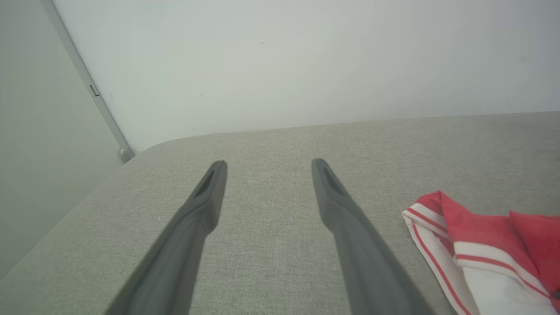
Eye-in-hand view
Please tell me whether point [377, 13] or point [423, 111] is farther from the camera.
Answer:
point [423, 111]
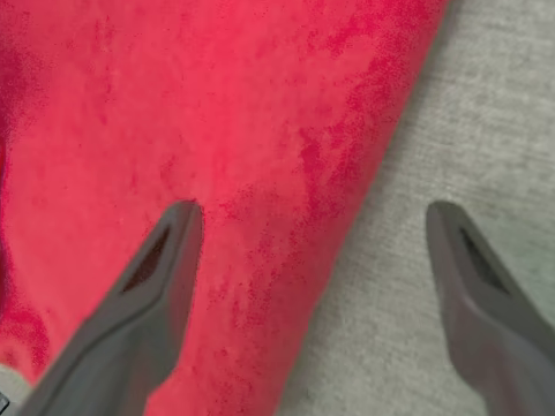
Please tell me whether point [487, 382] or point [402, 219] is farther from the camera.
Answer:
point [402, 219]
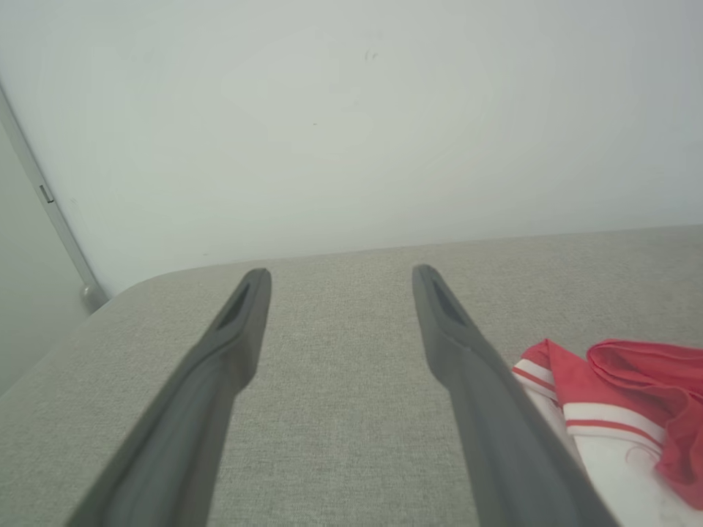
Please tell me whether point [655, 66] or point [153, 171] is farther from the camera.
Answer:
point [153, 171]
